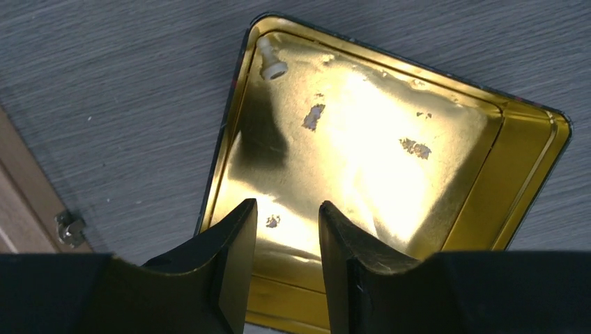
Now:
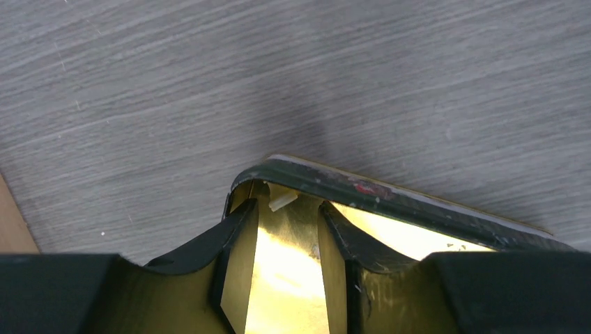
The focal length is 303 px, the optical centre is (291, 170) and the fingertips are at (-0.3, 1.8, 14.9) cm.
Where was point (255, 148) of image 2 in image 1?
[234, 22]
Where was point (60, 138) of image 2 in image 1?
[34, 19]
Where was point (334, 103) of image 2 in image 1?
out of view
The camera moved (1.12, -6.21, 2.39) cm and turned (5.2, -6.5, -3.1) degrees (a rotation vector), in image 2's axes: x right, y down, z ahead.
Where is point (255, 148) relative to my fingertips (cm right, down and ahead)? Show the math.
Match in image 1: (234, 22)
Lens distortion: small
Corrected for the turn = (234, 22) rotated by (-5.2, 6.5, 3.1) degrees = (277, 55)
Disparity in y = 55 - 148 = -93 px
Pixels from centre = 55 - 170 = -115 px
Depth = (focal length × move down - pixels from centre × move ahead) / disparity = (303 × (-6.21) - (-115) × 2.39) / (-93) = (-1881.63 - (-274.85)) / (-93) = -1606.78 / (-93) = 17.3 cm
Right of the camera = (x - centre x) × depth / focal length = (255 - 291) × 17.3 / 303 = -2.1 cm
Down from the camera = (y - centre y) × depth / focal length = (148 - 170) × 17.3 / 303 = -1.3 cm
Offset = (right, down, depth) - fingertips = (-2.1, -1.3, 17.3) - (-0.3, 1.8, 14.9) = (-1.8, -3.1, 2.4) cm
Between the fingers? no
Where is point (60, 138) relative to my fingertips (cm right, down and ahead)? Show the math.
Match in image 1: (34, 19)
Lens distortion: small
Corrected for the turn = (34, 19) rotated by (-5.2, 6.5, 3.1) degrees = (103, 51)
Disparity in y = 51 - 138 = -87 px
Pixels from centre = 51 - 170 = -119 px
Depth = (focal length × move down - pixels from centre × move ahead) / disparity = (303 × (-6.21) - (-119) × 2.39) / (-87) = (-1881.63 - (-284.41)) / (-87) = -1597.22 / (-87) = 18.4 cm
Right of the camera ≈ -14.3 cm
Down from the camera ≈ -2.0 cm
Offset = (right, down, depth) - fingertips = (-14.3, -2.0, 18.4) - (-0.3, 1.8, 14.9) = (-14.0, -3.8, 3.5) cm
Between the fingers? no
